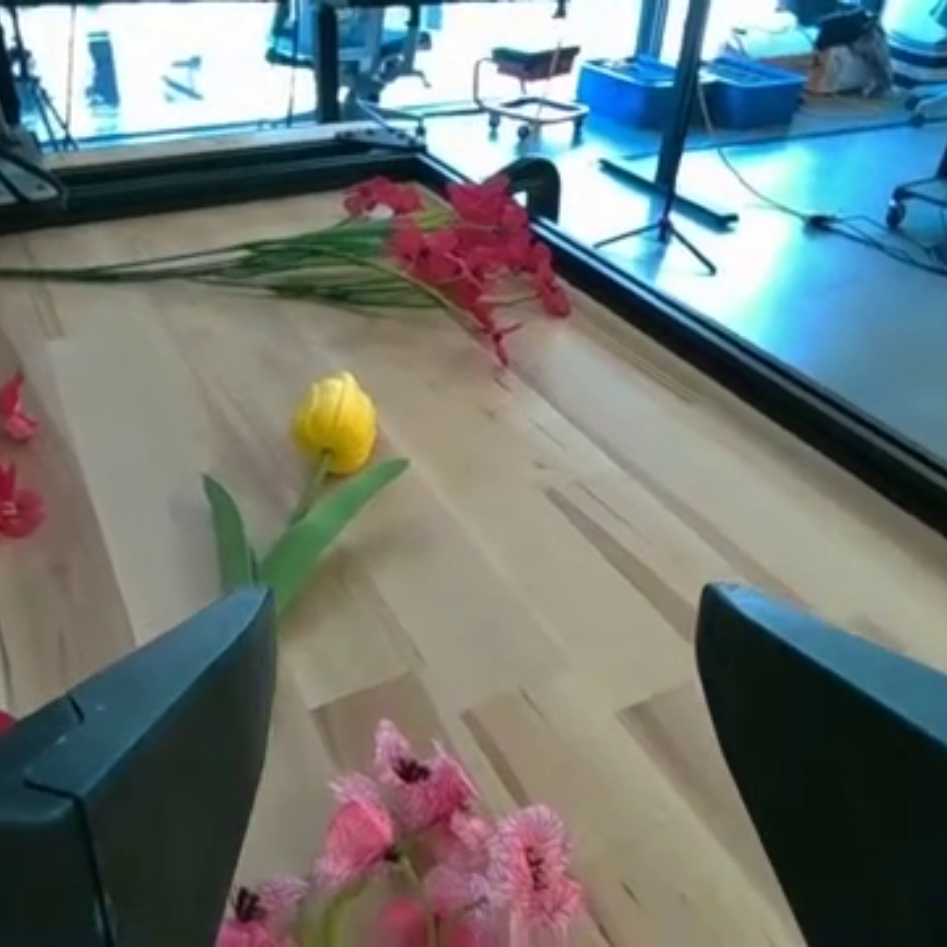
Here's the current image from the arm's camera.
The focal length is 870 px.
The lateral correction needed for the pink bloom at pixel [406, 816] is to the left.
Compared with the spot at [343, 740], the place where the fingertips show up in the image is higher.
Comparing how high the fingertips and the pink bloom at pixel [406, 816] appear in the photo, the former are higher.
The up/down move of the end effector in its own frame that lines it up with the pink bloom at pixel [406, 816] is 114 mm down.
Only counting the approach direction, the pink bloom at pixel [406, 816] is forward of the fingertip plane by 92 mm.
